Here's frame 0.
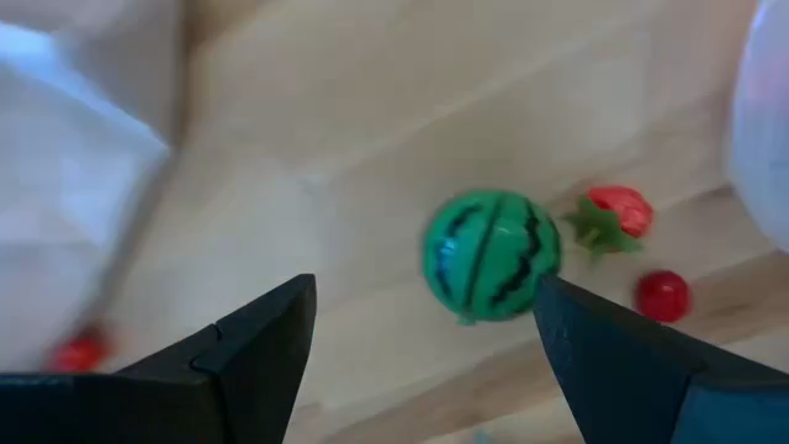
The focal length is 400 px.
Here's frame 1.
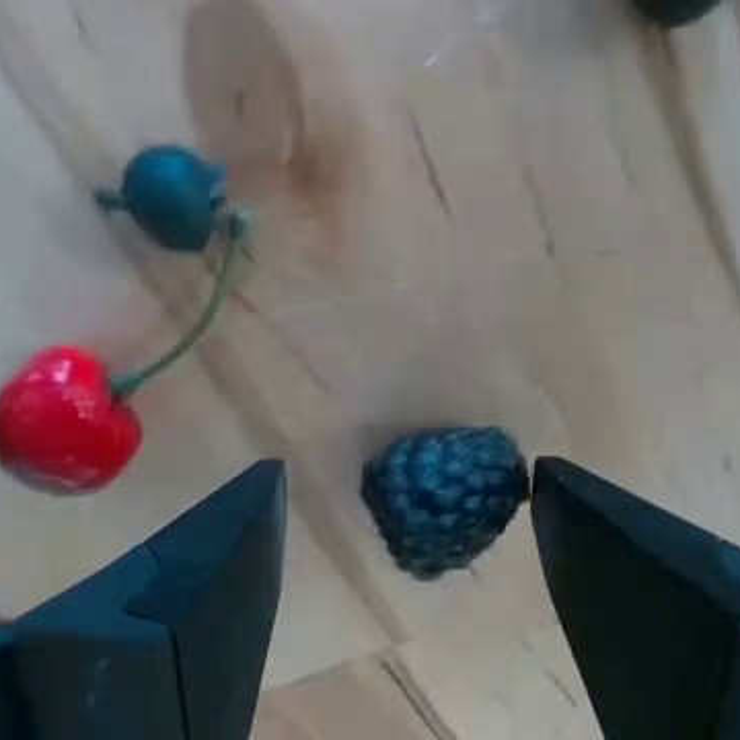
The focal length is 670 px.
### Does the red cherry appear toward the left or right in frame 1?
left

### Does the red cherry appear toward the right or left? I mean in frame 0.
right

